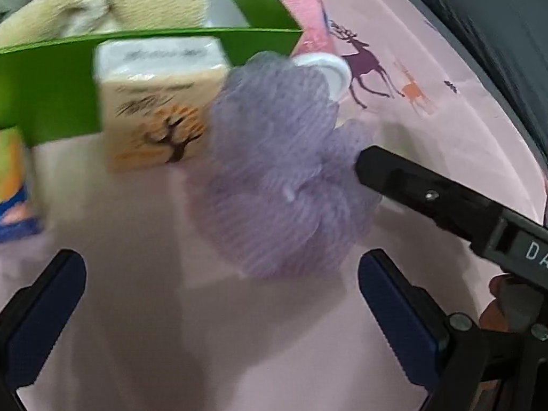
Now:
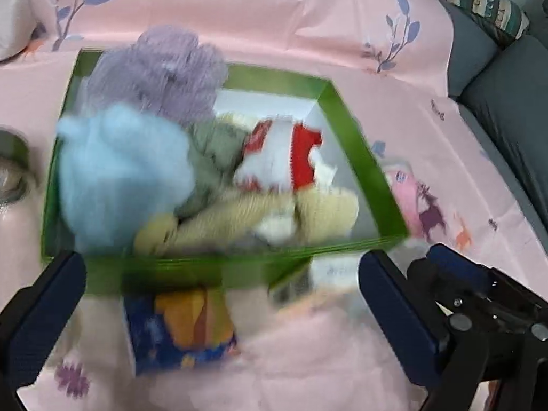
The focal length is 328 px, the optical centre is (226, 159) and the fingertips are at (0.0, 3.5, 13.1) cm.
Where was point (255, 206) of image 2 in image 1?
[43, 2]
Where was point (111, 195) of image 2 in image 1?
out of view
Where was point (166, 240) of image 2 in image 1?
out of view
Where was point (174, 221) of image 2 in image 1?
out of view
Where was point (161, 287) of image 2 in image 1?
out of view
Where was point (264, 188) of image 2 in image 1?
out of view
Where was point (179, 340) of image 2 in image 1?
out of view
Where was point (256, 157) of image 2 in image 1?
out of view
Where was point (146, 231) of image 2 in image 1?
out of view
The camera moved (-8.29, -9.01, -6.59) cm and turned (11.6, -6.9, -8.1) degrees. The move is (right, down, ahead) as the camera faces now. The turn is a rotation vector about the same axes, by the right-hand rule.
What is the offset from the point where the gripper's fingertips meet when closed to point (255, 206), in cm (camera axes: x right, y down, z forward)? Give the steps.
Match in image 1: (43, 2)
Lens distortion: too large to triangulate
Estimated depth ~ 21.7 cm
Right of the camera = (x - centre x) * depth / focal length = (255 - 226) * 21.7 / 328 = 1.9 cm
Down from the camera = (y - centre y) * depth / focal length = (206 - 159) * 21.7 / 328 = 3.1 cm
From the fingertips = (right, down, depth) - fingertips = (1.9, 3.1, 21.7) - (0.0, 3.5, 13.1) = (1.9, -0.4, 8.6) cm
Would the fingertips close on that exact spot? no
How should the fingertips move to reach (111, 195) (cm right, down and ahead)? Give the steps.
Match in image 1: out of view, so can't triangulate
Estimated depth ~ 18.0 cm
Right of the camera ~ -6.6 cm
Down from the camera ~ 2.1 cm
From the fingertips = (right, down, depth) - fingertips = (-6.6, 2.1, 18.0) - (0.0, 3.5, 13.1) = (-6.6, -1.4, 4.9) cm
Would the fingertips close on that exact spot? no
